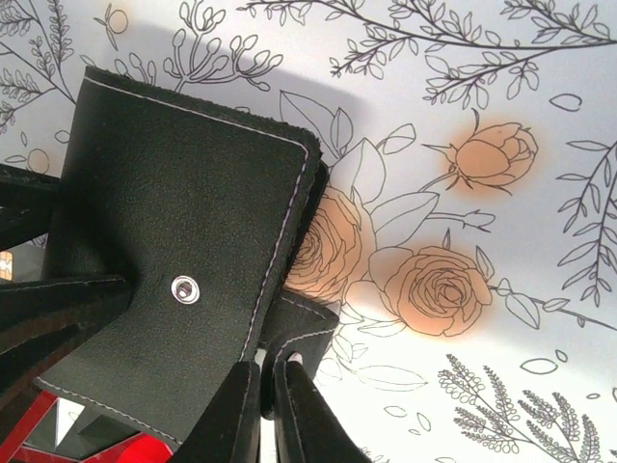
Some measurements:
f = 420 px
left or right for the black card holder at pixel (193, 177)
left
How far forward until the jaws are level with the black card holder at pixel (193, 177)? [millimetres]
34
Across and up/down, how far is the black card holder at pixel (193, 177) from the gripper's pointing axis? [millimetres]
22 to the left, then 38 up
